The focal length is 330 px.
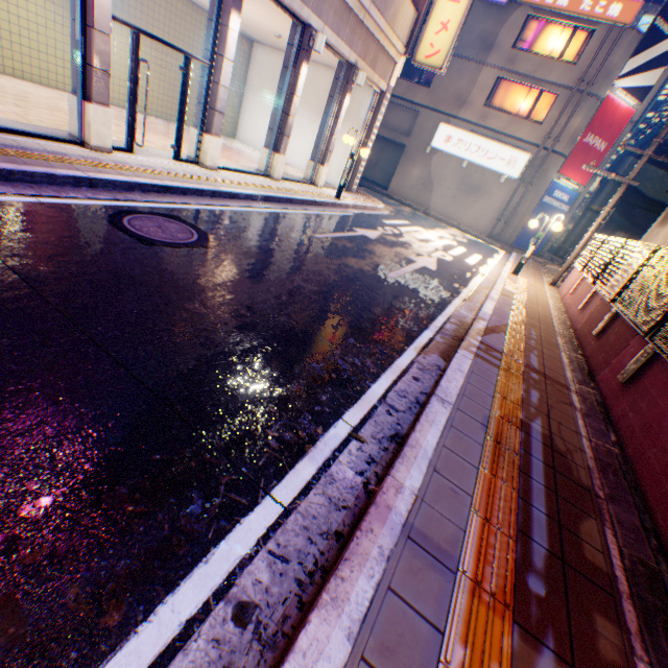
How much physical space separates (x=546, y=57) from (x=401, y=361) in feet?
80.6

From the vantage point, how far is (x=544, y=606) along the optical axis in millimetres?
1990

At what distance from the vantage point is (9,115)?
684 cm

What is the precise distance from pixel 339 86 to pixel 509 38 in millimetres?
14777

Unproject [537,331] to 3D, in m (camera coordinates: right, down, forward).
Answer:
(4.33, -0.06, 7.13)

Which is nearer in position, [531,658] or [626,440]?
[531,658]

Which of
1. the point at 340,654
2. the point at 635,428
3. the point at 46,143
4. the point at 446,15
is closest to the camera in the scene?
the point at 340,654

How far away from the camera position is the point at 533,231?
22.5 meters

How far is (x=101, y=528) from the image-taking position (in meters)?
1.73

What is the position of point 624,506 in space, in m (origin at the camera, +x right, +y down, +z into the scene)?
(2.63, 1.56, 3.03)

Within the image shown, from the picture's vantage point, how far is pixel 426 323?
584cm

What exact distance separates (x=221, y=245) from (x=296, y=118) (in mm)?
14271

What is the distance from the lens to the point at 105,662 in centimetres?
136

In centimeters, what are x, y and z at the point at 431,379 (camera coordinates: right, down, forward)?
(123, 57, 420)

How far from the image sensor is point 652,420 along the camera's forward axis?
146 inches

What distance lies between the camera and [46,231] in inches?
156

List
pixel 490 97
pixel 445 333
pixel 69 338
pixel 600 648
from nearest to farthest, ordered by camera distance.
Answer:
pixel 600 648 → pixel 69 338 → pixel 445 333 → pixel 490 97

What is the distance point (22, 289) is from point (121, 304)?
30.1 inches

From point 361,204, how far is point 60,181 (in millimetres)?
11331

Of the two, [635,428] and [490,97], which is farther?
[490,97]

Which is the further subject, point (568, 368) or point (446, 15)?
point (446, 15)

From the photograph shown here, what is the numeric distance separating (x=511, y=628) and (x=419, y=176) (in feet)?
85.7

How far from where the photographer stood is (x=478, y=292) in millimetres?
9109
